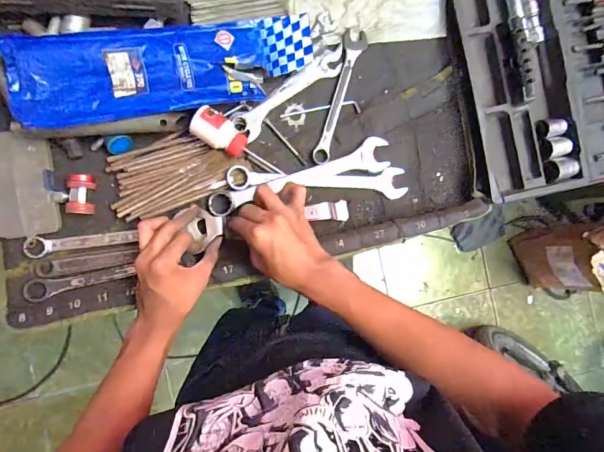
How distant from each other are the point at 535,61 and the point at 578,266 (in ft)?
2.56

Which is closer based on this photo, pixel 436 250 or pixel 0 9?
pixel 0 9

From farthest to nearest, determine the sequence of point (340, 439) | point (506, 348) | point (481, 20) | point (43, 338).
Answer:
point (506, 348), point (43, 338), point (481, 20), point (340, 439)

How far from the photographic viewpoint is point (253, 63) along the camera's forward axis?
1.542 ft

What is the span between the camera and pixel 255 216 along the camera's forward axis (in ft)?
1.38

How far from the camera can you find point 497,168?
1.796 feet

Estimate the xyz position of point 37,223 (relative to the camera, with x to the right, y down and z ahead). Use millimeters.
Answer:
(-327, -3, 447)

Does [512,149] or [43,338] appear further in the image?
[43,338]

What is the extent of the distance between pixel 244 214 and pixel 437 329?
242mm

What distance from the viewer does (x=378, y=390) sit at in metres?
0.29

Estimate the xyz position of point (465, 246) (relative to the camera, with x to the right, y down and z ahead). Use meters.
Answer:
(0.588, 0.075, 1.302)

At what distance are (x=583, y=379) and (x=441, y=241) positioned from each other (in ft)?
2.33

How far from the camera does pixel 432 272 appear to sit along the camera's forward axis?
1313mm

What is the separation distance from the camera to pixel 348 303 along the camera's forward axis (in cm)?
38.8

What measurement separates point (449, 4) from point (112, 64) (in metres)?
0.46

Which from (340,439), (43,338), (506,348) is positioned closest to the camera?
(340,439)

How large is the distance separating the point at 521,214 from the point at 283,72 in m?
1.17

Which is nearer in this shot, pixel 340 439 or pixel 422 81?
pixel 340 439

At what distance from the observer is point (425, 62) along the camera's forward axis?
0.52 m

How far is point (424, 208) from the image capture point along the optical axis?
525 mm

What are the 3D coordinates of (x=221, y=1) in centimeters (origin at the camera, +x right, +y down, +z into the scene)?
(-10.7, -30.0, 48.2)

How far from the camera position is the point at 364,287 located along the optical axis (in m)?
0.40

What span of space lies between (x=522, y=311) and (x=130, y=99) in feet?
4.67
